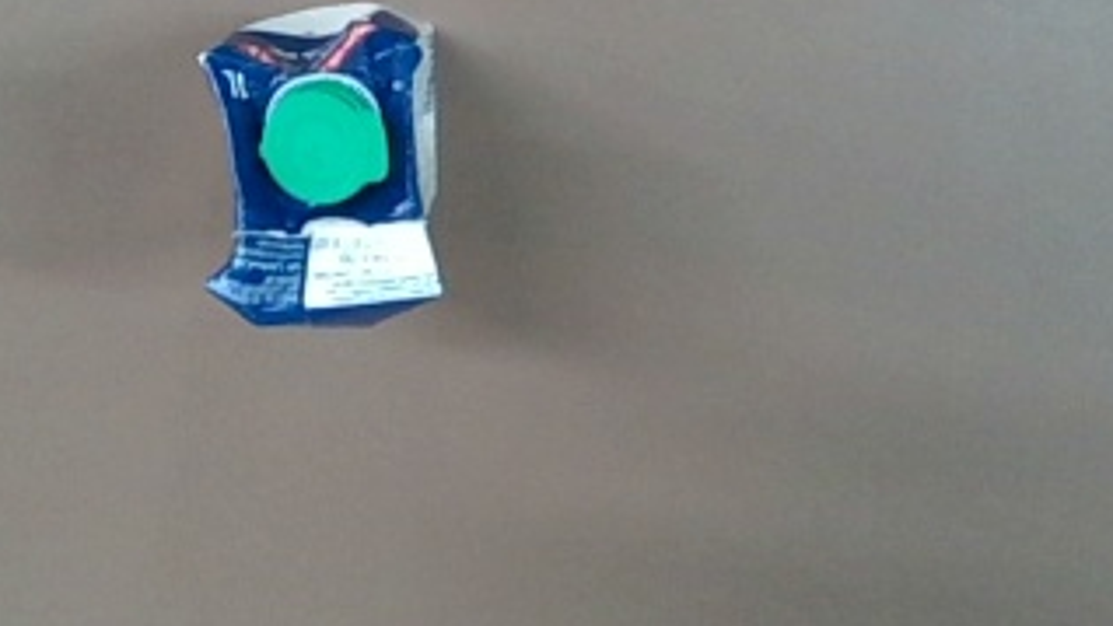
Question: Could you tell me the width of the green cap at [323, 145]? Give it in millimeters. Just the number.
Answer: 33

